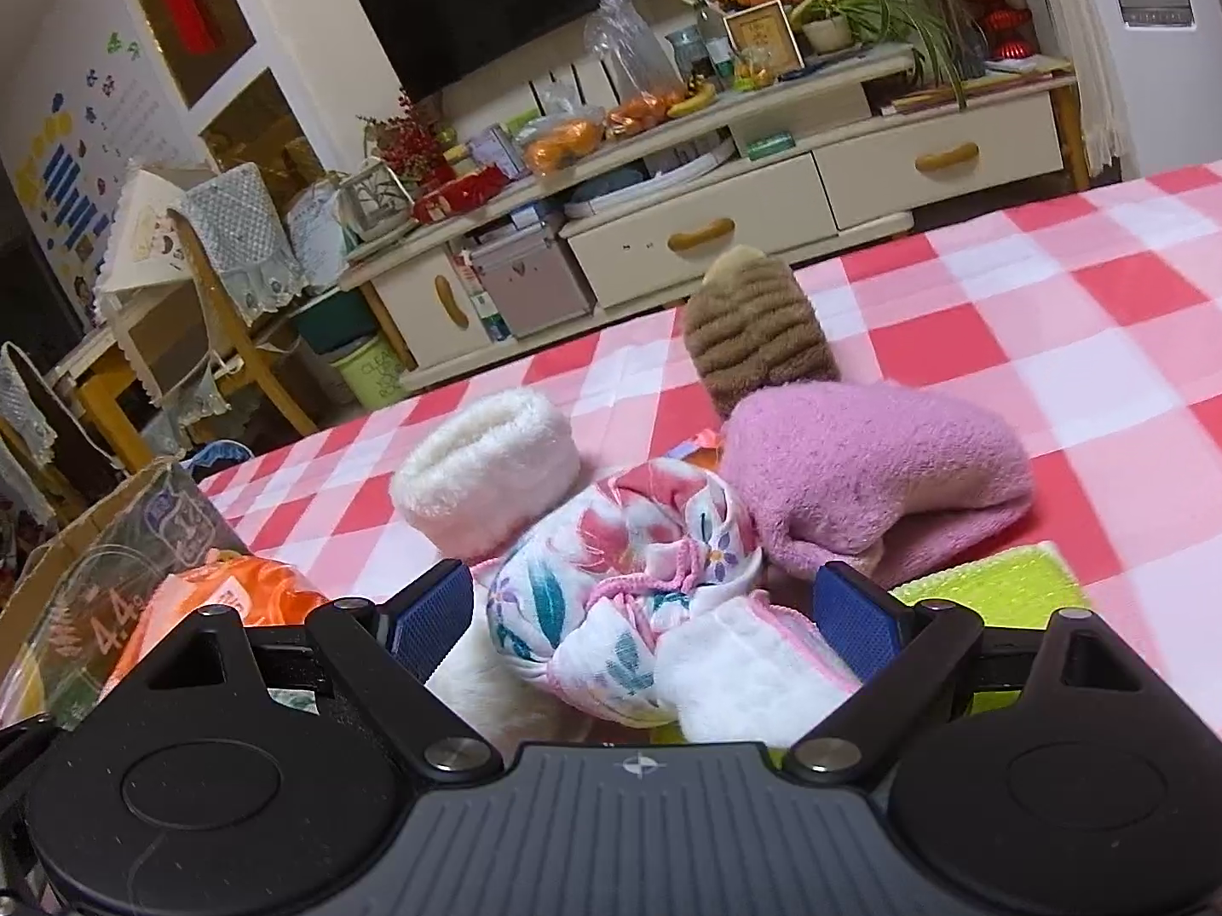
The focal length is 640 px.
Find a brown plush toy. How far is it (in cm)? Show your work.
Position in the image: (755, 332)
Edges: (690, 355), (810, 303)
Apparent size = √((810 − 690)² + (355 − 303)²) = 131 px
Actual size ≈ 5.0 cm
Distance = focal length × actual size / apparent size = 640 × 5.0 / 131 = 24.4 cm
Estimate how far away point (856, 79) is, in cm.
105.8
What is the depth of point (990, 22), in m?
1.067
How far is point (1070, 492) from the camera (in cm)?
16.6
